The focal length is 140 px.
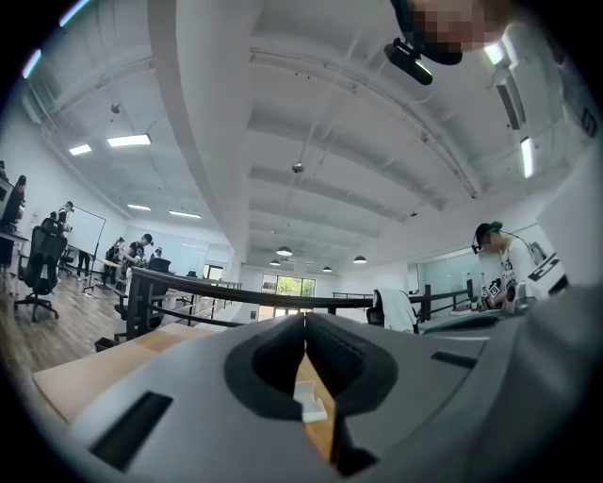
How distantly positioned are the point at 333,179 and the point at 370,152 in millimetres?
1170

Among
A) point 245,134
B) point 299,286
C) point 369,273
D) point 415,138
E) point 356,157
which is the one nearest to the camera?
point 415,138

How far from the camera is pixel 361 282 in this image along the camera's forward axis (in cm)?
561.3

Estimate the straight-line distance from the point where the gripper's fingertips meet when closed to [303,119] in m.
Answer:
2.900

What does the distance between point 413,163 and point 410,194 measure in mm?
1191

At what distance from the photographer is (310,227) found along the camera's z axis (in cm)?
552.3

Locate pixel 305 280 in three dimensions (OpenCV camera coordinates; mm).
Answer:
(152, 1727, 6308)

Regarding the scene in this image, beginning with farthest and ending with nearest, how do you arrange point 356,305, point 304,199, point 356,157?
1. point 304,199
2. point 356,157
3. point 356,305

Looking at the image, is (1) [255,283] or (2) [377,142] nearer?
(2) [377,142]

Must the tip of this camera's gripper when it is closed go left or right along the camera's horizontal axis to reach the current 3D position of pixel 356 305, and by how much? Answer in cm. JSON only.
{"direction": "right", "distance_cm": 45.7}

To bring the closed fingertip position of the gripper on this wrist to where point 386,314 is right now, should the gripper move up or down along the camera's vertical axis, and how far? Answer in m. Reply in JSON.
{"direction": "down", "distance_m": 0.469}

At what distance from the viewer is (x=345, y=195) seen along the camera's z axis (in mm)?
3936

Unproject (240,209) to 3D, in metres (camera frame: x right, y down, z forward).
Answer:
(-1.705, -0.907, 3.698)

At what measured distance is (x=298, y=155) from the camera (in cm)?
276.2

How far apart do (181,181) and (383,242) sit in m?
7.261

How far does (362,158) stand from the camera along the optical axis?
2573 mm

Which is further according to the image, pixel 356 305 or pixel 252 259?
pixel 252 259

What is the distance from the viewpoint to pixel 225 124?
4.531 ft

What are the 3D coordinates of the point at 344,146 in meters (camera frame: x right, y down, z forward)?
(0.829, -1.899, 2.438)

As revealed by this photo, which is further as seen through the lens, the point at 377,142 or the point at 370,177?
the point at 370,177

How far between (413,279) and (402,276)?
751mm

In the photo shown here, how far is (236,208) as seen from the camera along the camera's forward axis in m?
3.298

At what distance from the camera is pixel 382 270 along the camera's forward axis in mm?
5295

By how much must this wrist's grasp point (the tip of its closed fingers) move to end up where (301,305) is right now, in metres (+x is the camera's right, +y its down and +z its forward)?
(-0.018, 0.401, 0.871)

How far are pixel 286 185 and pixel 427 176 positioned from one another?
11.602 feet

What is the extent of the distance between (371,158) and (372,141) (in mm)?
426

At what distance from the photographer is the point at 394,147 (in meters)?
2.195
